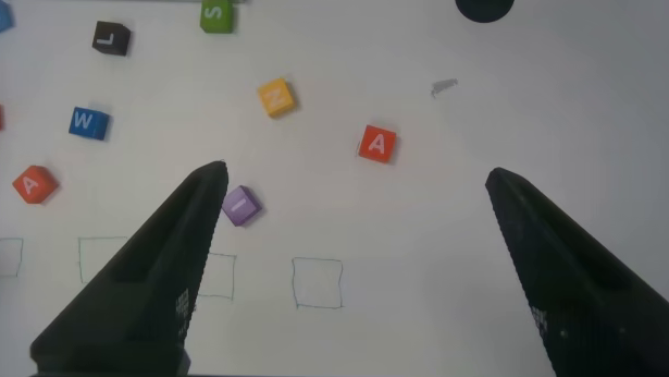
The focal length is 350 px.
**How far is the spot at pixel 342,83 from me, looking through this camera?**
366 mm

**Checking: how far is the spot at pixel 186,43 from the spot at pixel 25,279?**
310 mm

**Would the spot at pixel 317,268 be more than 200 mm from the camera in this shot?**
Yep

